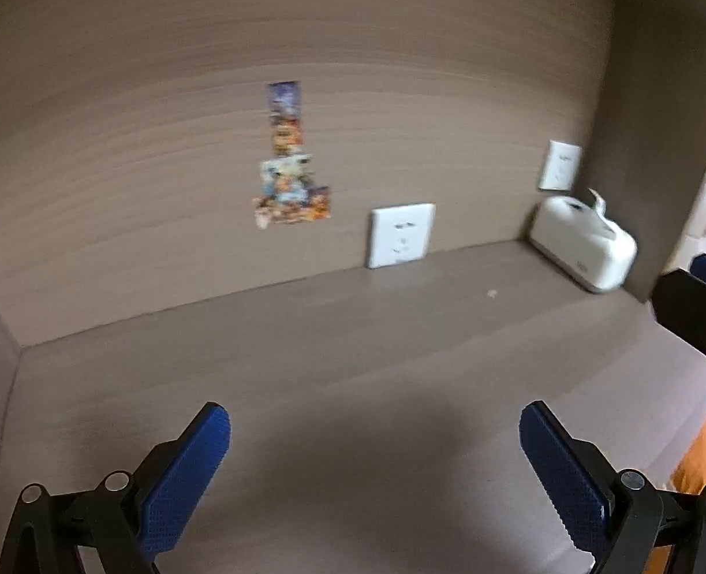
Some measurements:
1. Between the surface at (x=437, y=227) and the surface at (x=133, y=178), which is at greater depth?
surface at (x=437, y=227)
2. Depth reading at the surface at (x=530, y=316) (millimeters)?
417
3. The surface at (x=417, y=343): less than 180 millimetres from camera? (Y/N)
N
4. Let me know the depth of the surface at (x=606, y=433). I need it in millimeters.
275
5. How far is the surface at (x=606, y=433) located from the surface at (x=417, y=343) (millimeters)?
234
